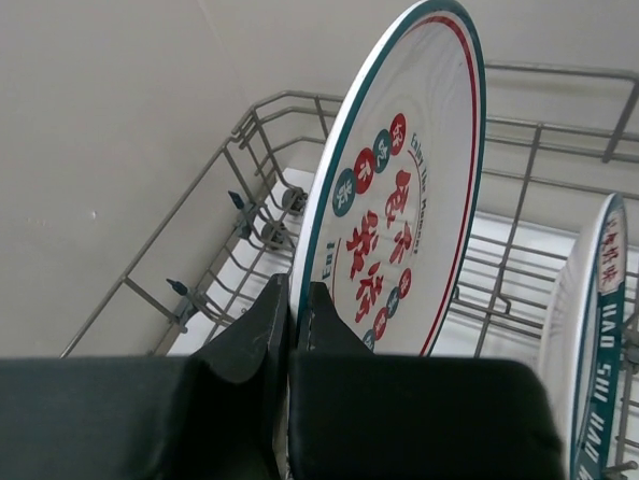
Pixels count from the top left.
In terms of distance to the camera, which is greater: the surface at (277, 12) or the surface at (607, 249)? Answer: The surface at (277, 12)
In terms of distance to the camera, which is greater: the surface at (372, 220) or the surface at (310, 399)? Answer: The surface at (372, 220)
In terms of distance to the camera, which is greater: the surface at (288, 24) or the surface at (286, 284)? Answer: The surface at (288, 24)
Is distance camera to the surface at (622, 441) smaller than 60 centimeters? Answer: Yes
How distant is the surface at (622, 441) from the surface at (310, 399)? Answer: 37.5 centimeters
